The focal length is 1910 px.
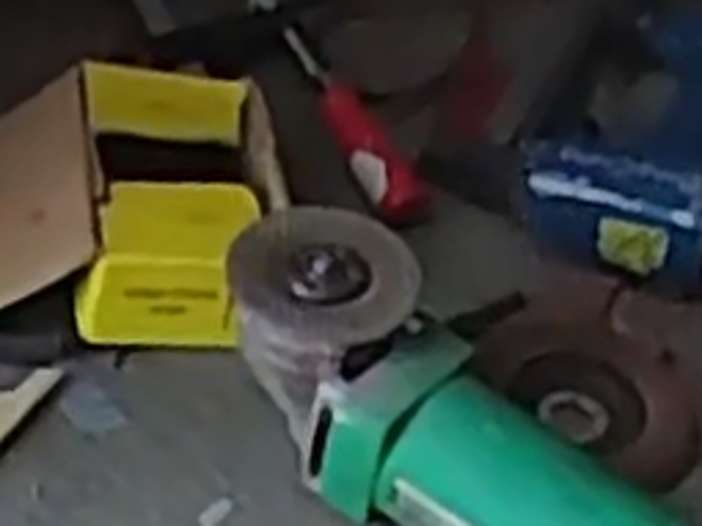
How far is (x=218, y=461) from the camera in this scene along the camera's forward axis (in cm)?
76.1

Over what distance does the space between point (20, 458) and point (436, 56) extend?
1.091ft

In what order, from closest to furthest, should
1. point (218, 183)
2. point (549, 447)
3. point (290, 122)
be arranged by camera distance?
1. point (549, 447)
2. point (218, 183)
3. point (290, 122)

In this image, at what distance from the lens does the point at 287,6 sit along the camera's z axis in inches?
37.85

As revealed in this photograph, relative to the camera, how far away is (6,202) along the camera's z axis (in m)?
0.793

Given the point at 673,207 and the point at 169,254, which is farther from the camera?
the point at 673,207

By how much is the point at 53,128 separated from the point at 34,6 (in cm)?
14.8

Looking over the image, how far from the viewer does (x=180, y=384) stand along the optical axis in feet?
2.598

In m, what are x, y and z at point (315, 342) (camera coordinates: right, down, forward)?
(-0.014, 0.030, 0.725)

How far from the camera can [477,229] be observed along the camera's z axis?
2.899 ft

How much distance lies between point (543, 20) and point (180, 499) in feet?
1.204

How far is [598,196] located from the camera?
856mm

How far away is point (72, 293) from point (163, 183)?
0.207 ft

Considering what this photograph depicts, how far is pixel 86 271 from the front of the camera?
30.15 inches

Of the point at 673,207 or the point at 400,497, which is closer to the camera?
the point at 400,497

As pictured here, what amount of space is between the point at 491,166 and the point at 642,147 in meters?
0.073

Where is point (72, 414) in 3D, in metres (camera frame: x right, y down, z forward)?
(-0.112, 0.062, 0.769)

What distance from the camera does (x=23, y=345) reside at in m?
0.776

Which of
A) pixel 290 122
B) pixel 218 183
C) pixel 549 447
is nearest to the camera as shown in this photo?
pixel 549 447

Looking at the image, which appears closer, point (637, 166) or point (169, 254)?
point (169, 254)

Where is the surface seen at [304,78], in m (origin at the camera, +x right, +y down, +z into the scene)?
(-0.022, -0.087, 0.907)

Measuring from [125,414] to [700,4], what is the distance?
1.311 feet

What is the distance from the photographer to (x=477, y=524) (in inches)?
27.75
